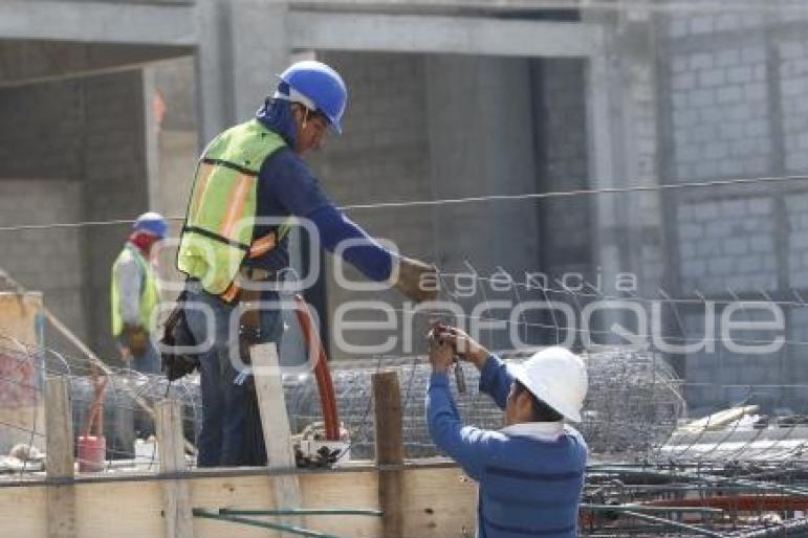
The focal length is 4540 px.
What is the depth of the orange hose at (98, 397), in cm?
2317.2
